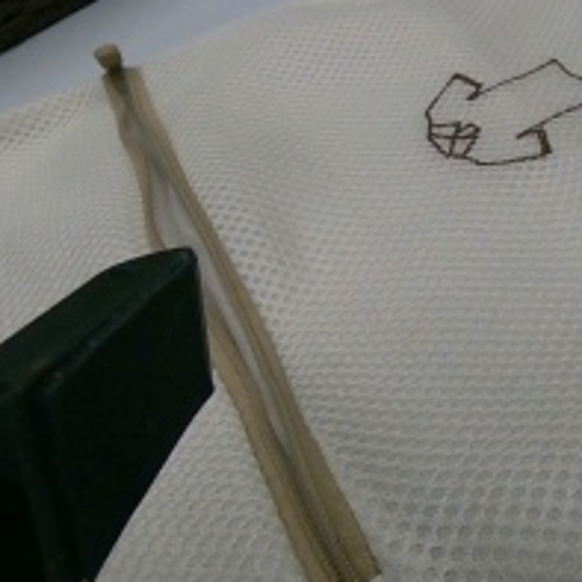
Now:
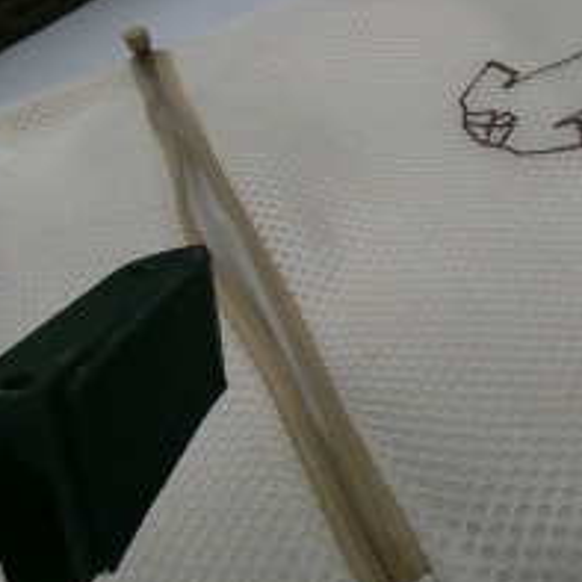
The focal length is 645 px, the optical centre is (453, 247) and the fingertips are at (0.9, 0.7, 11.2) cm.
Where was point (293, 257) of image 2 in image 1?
[258, 269]
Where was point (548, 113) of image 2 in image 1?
[510, 124]
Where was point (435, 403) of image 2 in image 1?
[392, 409]
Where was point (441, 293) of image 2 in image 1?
[402, 303]
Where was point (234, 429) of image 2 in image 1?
[197, 438]
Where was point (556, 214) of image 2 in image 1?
[516, 222]
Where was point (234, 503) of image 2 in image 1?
[193, 511]
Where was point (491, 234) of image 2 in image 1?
[453, 244]
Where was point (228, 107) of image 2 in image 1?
[198, 122]
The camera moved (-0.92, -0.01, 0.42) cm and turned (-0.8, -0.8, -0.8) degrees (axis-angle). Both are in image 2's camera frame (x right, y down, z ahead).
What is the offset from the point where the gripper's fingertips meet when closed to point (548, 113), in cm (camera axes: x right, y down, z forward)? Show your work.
Match in image 1: (510, 124)
Lens distortion: small
Corrected for the turn = (510, 124) rotated by (0.8, 0.8, 0.8) degrees = (521, 115)
Parallax in x = 521 − 548 = -27 px
Pixels from centre = 521 − 453 = 68 px
Depth = (focal length × move right − pixels from centre × move ahead) ÷ parallax = (645 × (-0.92) − 68 × 0.42) ÷ (-27) = (-593.4 − 28.56) ÷ (-27) = -621.96 ÷ (-27) = 23.0 cm
Right of the camera = (x − centre x) × depth ÷ focal length = (548 − 453) × 23.0 ÷ 645 = 3.4 cm
Down from the camera = (y − centre y) × depth ÷ focal length = (113 − 247) × 23.0 ÷ 645 = -4.8 cm
Offset = (right, down, depth) − fingertips = (3.4, -4.8, 23.0) − (0.9, 0.7, 11.2) = (2.5, -5.5, 11.8) cm
Between the fingers? no
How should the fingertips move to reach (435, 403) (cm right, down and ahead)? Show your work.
Match in image 1: (392, 409)
Lens distortion: small
Corrected for the turn = (392, 409) rotated by (0.8, 0.8, 0.8) degrees = (399, 398)
Parallax in x = 399 − 435 = -36 px
Pixels from centre = 399 − 453 = -54 px
Depth = (focal length × move right − pixels from centre × move ahead) ÷ parallax = (645 × (-0.92) − (-54) × 0.42) ÷ (-36) = (-593.4 − (-22.68)) ÷ (-36) = -570.72 ÷ (-36) = 15.9 cm
Right of the camera = (x − centre x) × depth ÷ focal length = (435 − 453) × 15.9 ÷ 645 = -0.4 cm
Down from the camera = (y − centre y) × depth ÷ focal length = (403 − 247) × 15.9 ÷ 645 = 3.8 cm
Offset = (right, down, depth) − fingertips = (-0.4, 3.8, 15.9) − (0.9, 0.7, 11.2) = (-1.3, 3.1, 4.7) cm
Between the fingers? no
